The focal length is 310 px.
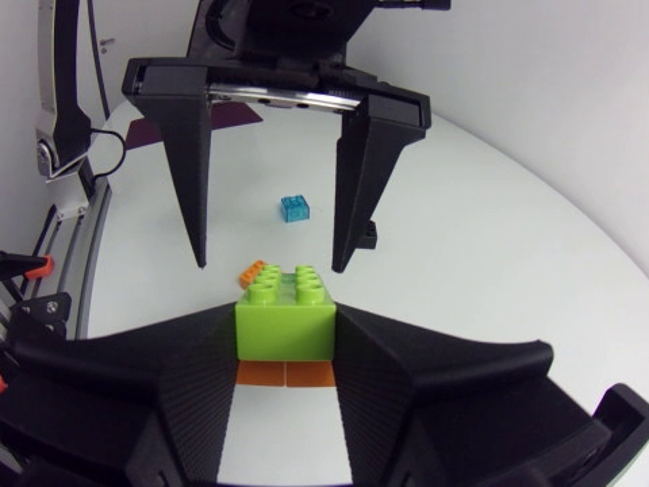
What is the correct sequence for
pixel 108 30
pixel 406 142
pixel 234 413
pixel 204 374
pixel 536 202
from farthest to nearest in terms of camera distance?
pixel 108 30 > pixel 536 202 > pixel 234 413 > pixel 406 142 > pixel 204 374

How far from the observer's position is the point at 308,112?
0.768 meters

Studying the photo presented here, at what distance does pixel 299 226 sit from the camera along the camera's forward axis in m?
0.400

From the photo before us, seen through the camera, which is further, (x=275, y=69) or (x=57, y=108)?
(x=57, y=108)

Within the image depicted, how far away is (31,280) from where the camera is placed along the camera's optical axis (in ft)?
0.752

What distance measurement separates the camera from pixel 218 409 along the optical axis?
0.071m

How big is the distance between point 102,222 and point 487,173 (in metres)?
0.707

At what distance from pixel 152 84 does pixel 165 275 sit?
0.256 m

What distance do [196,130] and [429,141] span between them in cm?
66.0

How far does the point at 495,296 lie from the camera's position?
32.4 centimetres

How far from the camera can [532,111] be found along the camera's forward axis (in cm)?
56.1

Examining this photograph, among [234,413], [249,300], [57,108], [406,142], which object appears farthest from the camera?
[57,108]

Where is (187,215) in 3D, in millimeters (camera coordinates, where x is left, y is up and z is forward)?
(60, 12, 126)

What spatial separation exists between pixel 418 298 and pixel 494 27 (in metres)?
0.715

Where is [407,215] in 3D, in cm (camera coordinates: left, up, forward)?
(-12.0, 3.9, 43.2)

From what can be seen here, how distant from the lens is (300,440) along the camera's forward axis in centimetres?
20.3

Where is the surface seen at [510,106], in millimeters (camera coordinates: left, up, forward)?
(-477, 330, 614)

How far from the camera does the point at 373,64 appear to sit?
1052 millimetres

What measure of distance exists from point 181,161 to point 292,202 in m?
0.288

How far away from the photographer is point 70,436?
0.025 m

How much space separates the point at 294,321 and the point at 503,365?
6.8cm

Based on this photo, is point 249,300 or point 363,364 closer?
point 363,364

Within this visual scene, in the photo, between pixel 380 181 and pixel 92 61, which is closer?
pixel 380 181
